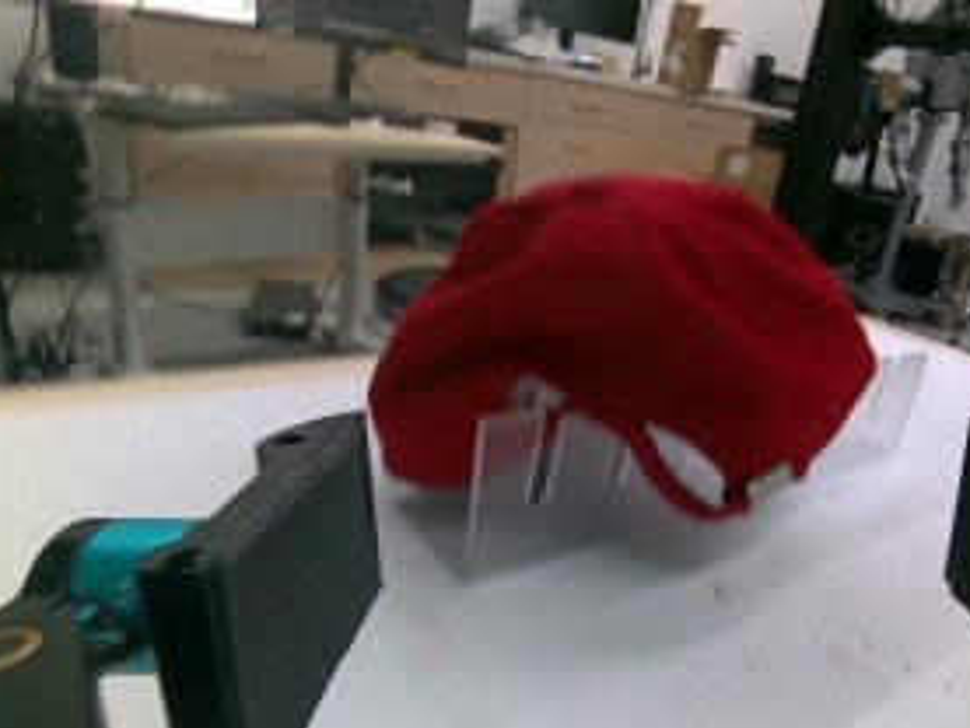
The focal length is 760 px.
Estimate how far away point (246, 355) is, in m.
2.038
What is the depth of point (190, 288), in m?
2.411
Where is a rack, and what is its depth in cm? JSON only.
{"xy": [523, 488], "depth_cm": 28.2}
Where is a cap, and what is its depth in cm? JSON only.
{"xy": [628, 330], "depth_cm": 26.0}
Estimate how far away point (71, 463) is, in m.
0.315
